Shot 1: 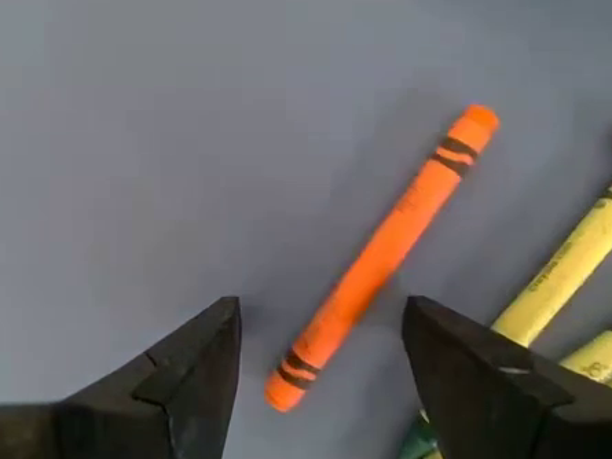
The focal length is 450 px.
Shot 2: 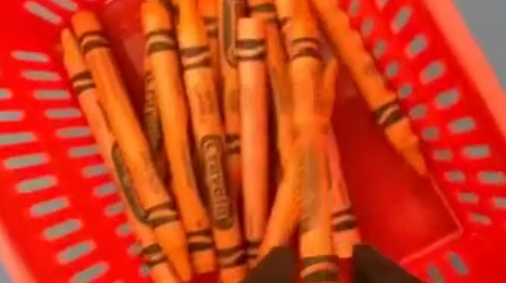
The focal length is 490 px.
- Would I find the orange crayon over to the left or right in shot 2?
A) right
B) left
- B
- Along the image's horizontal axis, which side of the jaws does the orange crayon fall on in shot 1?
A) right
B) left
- A
